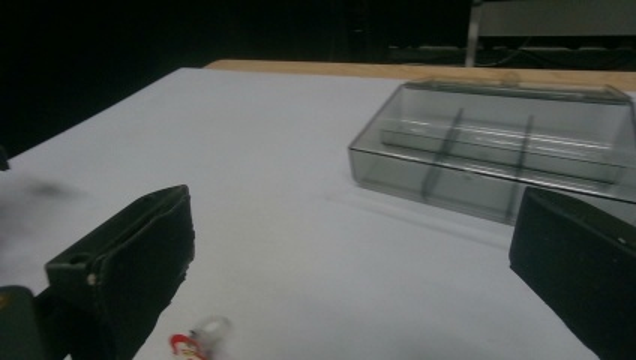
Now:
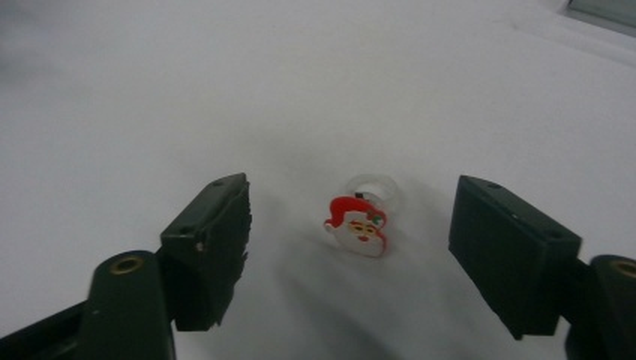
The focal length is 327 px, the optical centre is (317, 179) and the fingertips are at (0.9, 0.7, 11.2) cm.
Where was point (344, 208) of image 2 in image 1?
[175, 341]
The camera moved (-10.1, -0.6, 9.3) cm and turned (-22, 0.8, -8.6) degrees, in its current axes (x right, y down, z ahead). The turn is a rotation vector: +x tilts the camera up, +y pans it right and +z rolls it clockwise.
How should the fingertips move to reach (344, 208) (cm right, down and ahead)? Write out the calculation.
Same point in image 1: (175, 341)
Lens distortion: small
Without the rotation = (175, 341) rotated by (22, -0.8, 8.6) degrees = (171, 184)
Parallax in x = 171 - 344 = -173 px
Pixels from centre = 171 - 317 = -146 px
Depth = (focal length * move right - pixels from centre * move ahead) / parallax = (327 * (-10.1) - (-146) * 9.3) / (-173) = (-3302.7 - (-1357.8)) / (-173) = -1944.9 / (-173) = 11.2 cm
Right of the camera = (x - centre x) * depth / focal length = (344 - 317) * 11.2 / 327 = 0.9 cm
Down from the camera = (y - centre y) * depth / focal length = (208 - 179) * 11.2 / 327 = 1.0 cm
Offset = (right, down, depth) - fingertips = (0.9, 1.0, 11.2) - (0.9, 0.7, 11.2) = (0.0, 0.3, 0.0) cm
Between the fingers? yes
